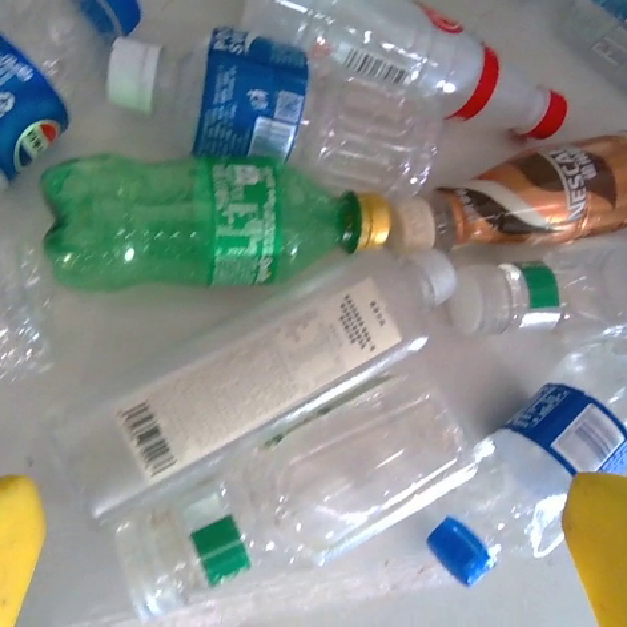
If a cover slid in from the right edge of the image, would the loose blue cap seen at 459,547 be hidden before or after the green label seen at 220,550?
before

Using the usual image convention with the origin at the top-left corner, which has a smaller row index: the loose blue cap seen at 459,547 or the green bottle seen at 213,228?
the green bottle

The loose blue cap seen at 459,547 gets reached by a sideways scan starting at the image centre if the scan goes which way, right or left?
right

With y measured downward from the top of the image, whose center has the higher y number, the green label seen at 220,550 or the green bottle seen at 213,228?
the green label

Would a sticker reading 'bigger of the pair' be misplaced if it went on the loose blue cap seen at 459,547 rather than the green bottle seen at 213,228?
yes

